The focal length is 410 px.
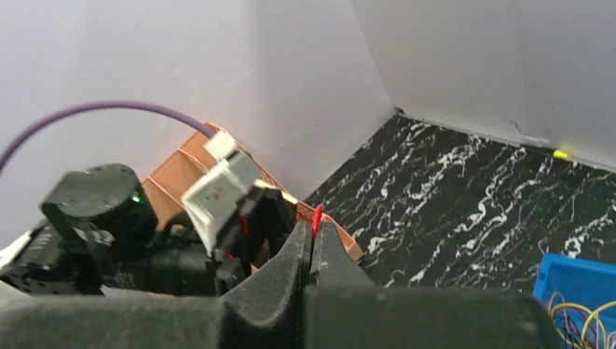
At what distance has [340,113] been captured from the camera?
104.5 centimetres

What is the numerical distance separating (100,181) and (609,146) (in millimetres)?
780

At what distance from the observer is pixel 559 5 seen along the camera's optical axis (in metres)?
0.59

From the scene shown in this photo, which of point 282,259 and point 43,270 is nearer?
point 282,259

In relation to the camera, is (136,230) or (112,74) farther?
(112,74)

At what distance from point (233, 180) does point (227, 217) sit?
1.56 inches

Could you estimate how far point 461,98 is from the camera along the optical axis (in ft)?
2.92

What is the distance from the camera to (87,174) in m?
0.33

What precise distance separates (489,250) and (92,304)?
736mm

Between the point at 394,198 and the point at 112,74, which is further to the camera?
the point at 394,198

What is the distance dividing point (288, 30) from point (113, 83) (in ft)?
1.22

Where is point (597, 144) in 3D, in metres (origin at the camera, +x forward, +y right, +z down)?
(0.692, 0.525, -0.055)

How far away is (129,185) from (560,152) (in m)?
0.77

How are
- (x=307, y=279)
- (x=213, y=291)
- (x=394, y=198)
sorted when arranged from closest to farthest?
(x=307, y=279) → (x=213, y=291) → (x=394, y=198)

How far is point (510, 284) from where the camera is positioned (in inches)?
24.34

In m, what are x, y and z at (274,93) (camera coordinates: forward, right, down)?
(0.926, -0.074, -0.182)

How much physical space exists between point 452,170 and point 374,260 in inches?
10.42

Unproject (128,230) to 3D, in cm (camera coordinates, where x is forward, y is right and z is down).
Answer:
(31.9, -13.7, 4.3)

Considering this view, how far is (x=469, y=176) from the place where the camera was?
2.677ft

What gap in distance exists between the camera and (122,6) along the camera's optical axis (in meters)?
0.72

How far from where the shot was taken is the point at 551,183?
2.346 ft

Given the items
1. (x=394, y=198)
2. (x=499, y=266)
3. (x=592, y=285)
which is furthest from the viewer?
(x=394, y=198)

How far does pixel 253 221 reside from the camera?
359 millimetres
